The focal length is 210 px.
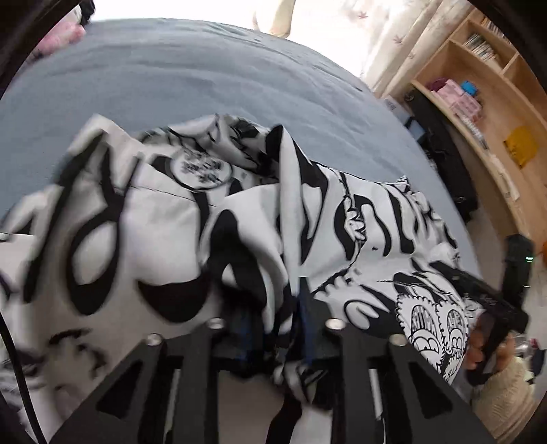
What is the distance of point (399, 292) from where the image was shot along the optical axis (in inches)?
9.16

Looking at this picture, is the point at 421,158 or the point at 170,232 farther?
the point at 421,158

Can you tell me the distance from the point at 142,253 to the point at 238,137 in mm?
122

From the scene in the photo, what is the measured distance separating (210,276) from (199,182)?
0.073 meters

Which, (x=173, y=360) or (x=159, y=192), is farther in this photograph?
(x=159, y=192)

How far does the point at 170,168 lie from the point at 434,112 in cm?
142.2

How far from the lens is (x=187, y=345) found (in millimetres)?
65

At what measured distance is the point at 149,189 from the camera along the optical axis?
0.120m

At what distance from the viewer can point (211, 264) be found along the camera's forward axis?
0.103 m

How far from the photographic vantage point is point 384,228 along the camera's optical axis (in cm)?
19.8

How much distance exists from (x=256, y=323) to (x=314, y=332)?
0.026 m

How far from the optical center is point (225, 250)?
0.345 feet

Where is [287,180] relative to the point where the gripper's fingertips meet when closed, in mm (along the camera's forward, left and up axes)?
(4, -10, 69)

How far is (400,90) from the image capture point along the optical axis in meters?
0.884

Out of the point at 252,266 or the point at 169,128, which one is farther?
the point at 169,128

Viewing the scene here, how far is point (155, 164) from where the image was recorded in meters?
0.135

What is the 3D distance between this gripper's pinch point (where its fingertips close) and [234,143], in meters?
0.122

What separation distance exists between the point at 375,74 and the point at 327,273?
51.27 inches

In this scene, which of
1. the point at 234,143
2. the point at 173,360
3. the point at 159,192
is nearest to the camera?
the point at 173,360

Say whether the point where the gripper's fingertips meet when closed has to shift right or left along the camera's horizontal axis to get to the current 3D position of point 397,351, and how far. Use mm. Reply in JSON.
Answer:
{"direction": "right", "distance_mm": 44}

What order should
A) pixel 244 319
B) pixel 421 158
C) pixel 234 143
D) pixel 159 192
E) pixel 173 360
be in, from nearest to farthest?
pixel 173 360
pixel 244 319
pixel 159 192
pixel 234 143
pixel 421 158

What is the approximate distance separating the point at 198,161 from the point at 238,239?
9.3cm

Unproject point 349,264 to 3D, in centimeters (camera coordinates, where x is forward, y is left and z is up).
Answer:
(17.1, -6.6, -2.8)

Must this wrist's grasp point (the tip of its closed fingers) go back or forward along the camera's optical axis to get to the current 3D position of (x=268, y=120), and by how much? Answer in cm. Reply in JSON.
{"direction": "forward", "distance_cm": 15.9}

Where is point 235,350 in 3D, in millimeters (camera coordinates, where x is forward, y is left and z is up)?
(67, 13, -43)

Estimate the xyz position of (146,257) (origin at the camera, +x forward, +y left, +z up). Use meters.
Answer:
(0.099, 0.068, -0.014)

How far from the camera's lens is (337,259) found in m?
0.163
